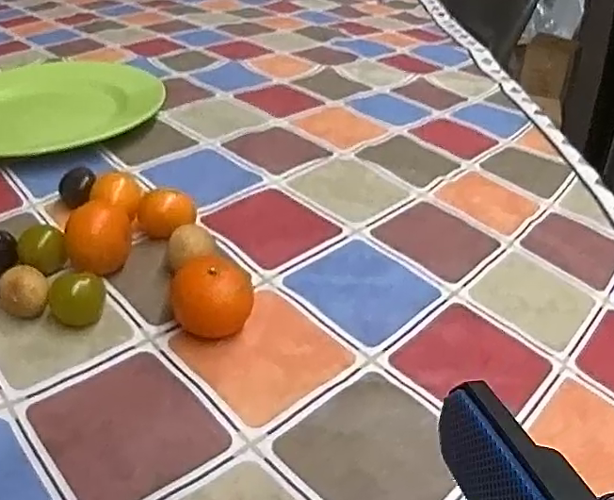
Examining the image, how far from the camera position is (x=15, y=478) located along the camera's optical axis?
0.642ft

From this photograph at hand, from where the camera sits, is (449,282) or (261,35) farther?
(261,35)

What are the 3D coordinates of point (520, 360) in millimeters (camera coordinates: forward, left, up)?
(284, -112, -57)

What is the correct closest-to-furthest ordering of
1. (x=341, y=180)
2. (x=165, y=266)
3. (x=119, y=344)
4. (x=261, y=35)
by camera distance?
1. (x=119, y=344)
2. (x=165, y=266)
3. (x=341, y=180)
4. (x=261, y=35)

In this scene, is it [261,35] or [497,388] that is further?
[261,35]

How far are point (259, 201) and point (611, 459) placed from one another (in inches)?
10.49

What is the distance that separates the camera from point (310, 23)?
0.818 meters

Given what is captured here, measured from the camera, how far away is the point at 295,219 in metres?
0.371

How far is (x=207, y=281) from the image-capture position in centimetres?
26.6

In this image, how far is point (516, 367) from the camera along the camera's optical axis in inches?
11.01

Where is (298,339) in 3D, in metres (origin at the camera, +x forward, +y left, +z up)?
(0.283, 0.004, -0.043)

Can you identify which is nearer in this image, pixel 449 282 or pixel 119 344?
pixel 119 344

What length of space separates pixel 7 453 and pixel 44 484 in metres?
0.024

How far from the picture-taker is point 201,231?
307 millimetres

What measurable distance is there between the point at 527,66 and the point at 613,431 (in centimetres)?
209.8

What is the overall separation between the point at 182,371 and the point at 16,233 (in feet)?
0.513

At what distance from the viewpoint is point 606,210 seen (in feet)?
1.350

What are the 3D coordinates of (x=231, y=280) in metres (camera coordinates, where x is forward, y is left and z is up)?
(0.269, 0.035, -0.014)

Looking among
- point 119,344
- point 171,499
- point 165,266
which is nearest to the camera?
point 171,499

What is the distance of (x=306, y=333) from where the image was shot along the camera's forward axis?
0.287 meters

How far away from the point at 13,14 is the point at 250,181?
0.708m

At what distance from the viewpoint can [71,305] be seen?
0.260 m

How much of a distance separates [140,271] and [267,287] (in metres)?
0.071
